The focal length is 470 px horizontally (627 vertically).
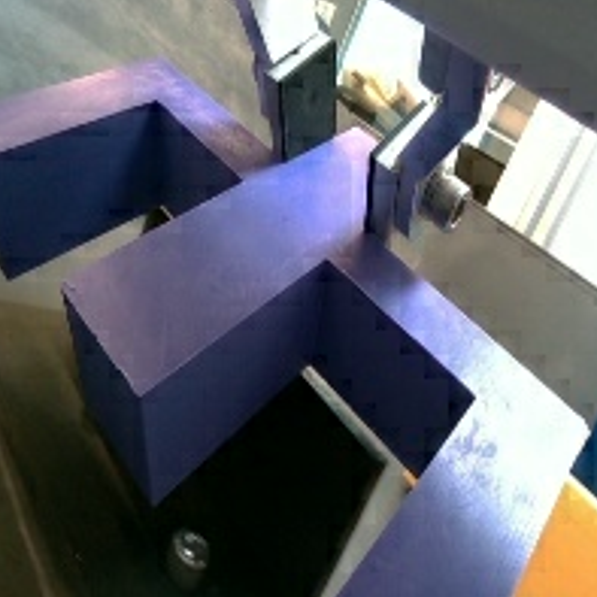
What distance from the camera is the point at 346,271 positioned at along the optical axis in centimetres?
11.5

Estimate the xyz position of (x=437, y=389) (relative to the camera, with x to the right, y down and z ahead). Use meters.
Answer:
(0.032, 0.016, 0.106)

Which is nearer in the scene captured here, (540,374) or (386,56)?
(540,374)

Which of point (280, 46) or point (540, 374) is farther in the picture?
point (540, 374)

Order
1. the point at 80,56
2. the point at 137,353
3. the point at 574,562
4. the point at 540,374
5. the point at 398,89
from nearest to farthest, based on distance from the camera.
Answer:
the point at 137,353, the point at 574,562, the point at 80,56, the point at 540,374, the point at 398,89

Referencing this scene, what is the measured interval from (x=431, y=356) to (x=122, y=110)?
0.106 m

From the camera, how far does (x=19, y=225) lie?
0.445ft

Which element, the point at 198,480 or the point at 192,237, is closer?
the point at 192,237

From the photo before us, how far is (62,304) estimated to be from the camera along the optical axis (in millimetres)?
199

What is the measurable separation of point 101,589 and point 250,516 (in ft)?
0.150

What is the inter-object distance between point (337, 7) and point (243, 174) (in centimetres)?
388.9

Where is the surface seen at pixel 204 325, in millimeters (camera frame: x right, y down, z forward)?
(-19, 4, 99)

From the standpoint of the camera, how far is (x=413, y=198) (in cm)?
11.2

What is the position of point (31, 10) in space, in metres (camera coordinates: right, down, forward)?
(-0.167, -0.136, 0.309)

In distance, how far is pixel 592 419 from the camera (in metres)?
0.452

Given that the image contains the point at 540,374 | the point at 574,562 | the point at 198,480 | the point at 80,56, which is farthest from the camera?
the point at 540,374

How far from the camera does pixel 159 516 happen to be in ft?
0.415

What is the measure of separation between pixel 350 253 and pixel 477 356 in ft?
0.118

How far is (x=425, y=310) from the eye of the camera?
112 mm

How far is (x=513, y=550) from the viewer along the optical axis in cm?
8.1

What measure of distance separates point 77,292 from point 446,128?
0.277ft

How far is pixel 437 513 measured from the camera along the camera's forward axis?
8.4 cm

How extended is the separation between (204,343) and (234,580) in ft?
0.186
